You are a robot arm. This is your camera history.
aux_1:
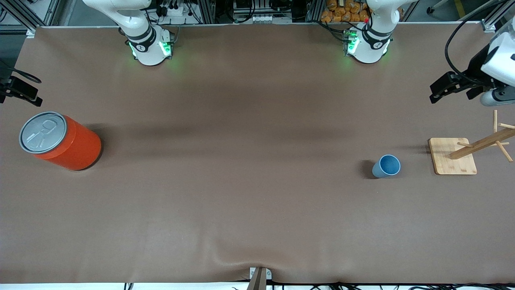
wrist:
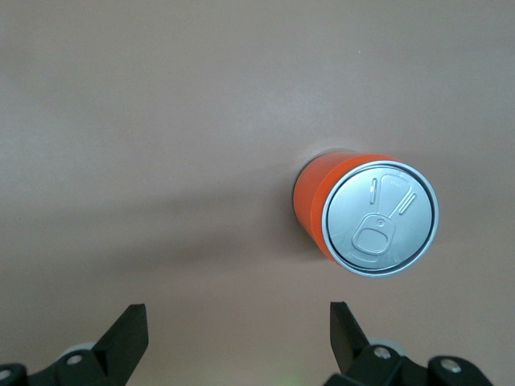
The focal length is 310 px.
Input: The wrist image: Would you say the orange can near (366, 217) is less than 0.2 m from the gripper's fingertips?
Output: No
